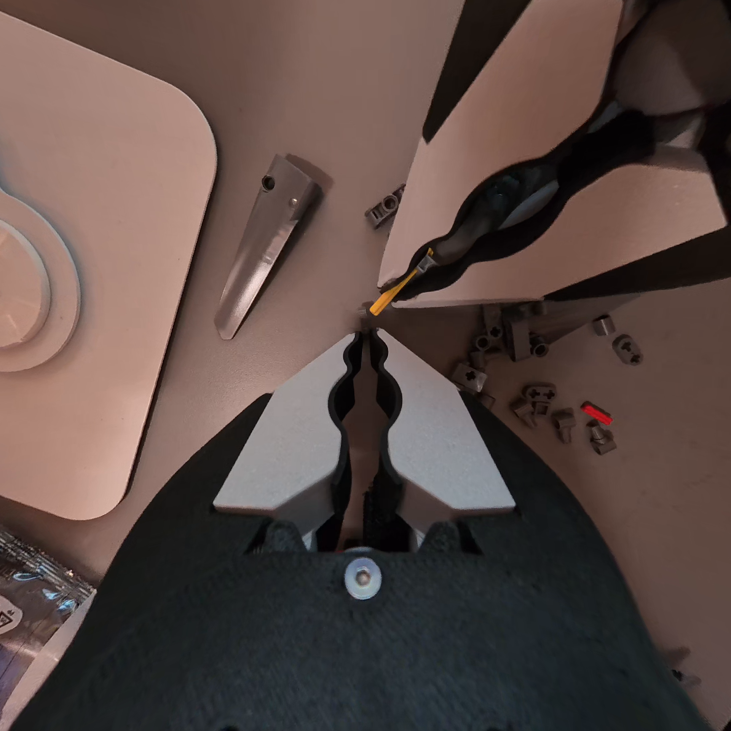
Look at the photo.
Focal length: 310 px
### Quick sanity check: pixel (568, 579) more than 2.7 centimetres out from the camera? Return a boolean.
True

